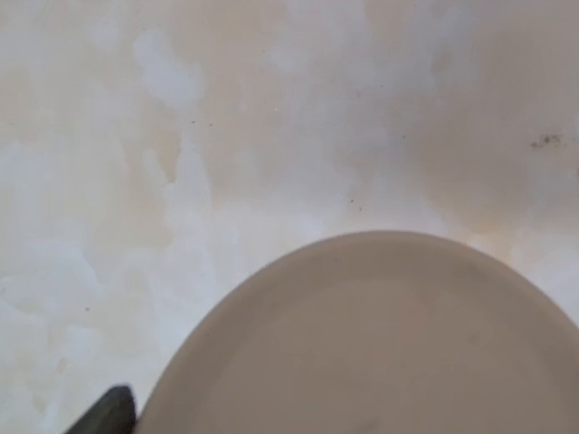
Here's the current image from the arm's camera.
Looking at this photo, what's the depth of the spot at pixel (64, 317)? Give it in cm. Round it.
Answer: Roughly 19cm from the viewpoint.
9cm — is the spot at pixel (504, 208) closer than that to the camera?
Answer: No.
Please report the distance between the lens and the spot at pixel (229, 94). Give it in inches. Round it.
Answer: About 6in.
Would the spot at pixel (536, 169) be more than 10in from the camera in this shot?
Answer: No.
